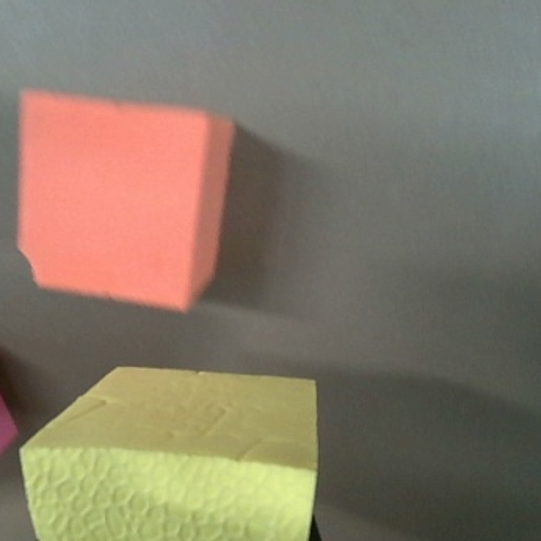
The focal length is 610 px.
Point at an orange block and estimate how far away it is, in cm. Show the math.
Pixel: (121, 201)
Endpoints: (107, 297), (129, 103)
Size in the image = √((129 − 107)² + (297 − 103)²) = 195 px
Real size ≈ 6.1 cm
Distance from the camera = focal length × real size ÷ size in the image = 610 × 6.1 ÷ 195 = 19.1 cm
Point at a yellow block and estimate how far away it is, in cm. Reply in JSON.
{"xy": [179, 497], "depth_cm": 11.7}
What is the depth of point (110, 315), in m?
0.269
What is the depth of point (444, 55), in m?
0.218
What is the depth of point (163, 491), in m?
0.118
